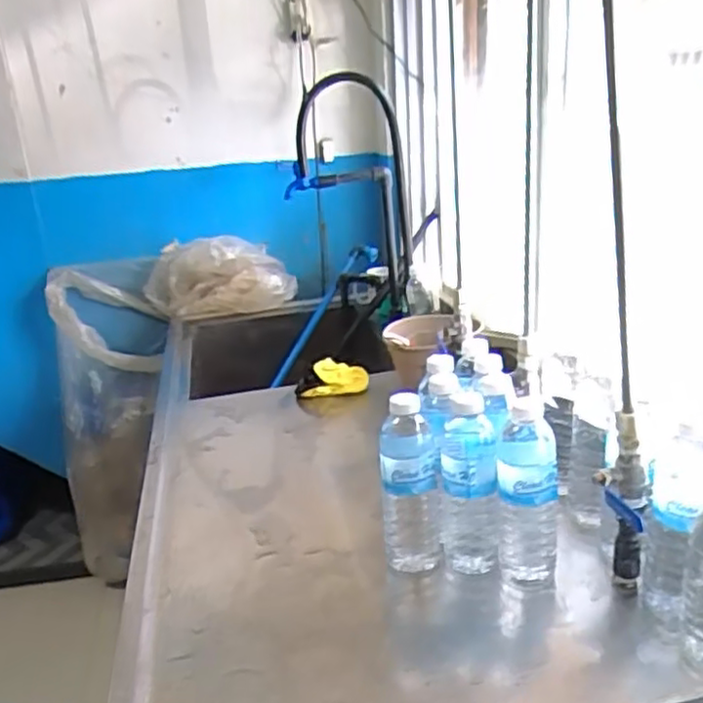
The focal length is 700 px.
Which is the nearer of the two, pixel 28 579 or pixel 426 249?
pixel 426 249

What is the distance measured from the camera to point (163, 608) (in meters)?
0.762

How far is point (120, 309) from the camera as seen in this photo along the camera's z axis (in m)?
1.906

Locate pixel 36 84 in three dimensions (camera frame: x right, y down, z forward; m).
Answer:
(-0.818, -0.694, 1.832)

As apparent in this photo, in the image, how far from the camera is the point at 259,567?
2.742ft

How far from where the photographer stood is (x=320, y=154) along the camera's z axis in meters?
1.911

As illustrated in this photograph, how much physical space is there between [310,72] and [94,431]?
3.572 ft

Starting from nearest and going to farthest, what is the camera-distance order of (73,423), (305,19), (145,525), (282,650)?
(282,650) → (145,525) → (305,19) → (73,423)

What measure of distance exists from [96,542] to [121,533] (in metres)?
0.114

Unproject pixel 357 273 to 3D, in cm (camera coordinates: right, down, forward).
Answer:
(1.6, -19.3, 175.3)

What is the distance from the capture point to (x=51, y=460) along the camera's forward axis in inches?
76.34

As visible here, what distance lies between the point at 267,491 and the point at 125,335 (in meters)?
1.067

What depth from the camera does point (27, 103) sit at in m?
1.840

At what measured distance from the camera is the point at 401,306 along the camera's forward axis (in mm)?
1499

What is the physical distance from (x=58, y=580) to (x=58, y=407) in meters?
0.573

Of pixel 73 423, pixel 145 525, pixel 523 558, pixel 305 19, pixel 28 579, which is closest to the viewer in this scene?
pixel 523 558

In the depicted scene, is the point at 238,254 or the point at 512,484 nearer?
the point at 512,484

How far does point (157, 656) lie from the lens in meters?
0.697

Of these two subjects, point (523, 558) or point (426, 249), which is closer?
point (523, 558)

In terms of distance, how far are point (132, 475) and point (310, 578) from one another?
3.881 ft

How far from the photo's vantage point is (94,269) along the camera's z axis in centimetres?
186.6

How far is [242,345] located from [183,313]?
18.6 centimetres

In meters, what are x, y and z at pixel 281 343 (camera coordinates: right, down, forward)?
(-0.178, -0.021, 1.797)
